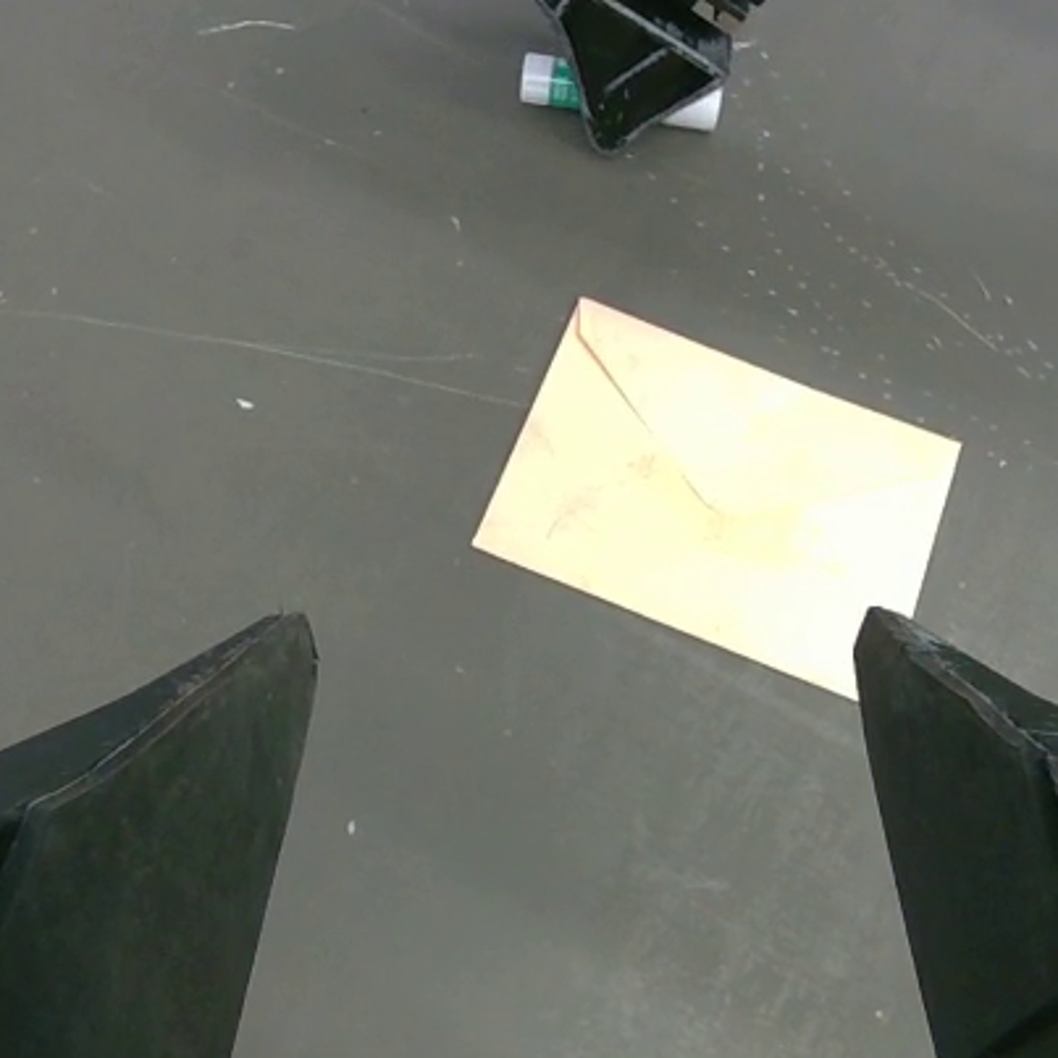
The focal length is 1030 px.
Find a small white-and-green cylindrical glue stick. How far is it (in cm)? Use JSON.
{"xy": [544, 85], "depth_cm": 43.2}
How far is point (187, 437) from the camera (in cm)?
38.1
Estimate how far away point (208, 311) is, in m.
0.399
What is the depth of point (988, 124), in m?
0.461
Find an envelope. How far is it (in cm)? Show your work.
Position in the image: (691, 486)
Opposite edges: (525, 423), (921, 577)
Size in pixels = sqrt((921 - 525)^2 + (577 - 423)^2) = 425 px
Real size: about 16.1 cm
Depth = focal length * real size / size in pixels = 1030 * 16.1 / 425 = 39.0 cm
